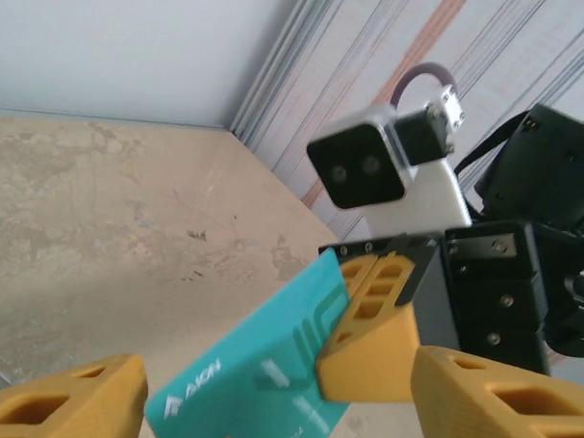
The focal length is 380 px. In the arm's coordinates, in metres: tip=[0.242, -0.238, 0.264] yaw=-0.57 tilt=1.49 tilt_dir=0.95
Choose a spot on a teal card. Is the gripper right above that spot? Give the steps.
Teal card: at (247, 403)
Where the gripper would land: (244, 399)
Gap right in the picture ≈ 0.002 m
Gap up in the picture ≈ 0.000 m
Picture right, in the arm's axes = (cos(yaw), sin(yaw)) = (cos(-0.57), sin(-0.57)) = (0.842, -0.540)
Picture up, in the arm's axes = (-sin(yaw), cos(yaw)) = (0.540, 0.842)
Move = gap right × picture right + gap up × picture up = 0.002 × (0.842, -0.540) + 0.000 × (0.540, 0.842) = (0.002, -0.001) m
Goal = tip + move = (0.242, -0.238) + (0.002, -0.001) = (0.244, -0.239) m
Length of the move = √(0.002² + (-0.001)²) = 0.002 m
Lined up (within 0.02 m)? 0.002 < 0.02, so yes
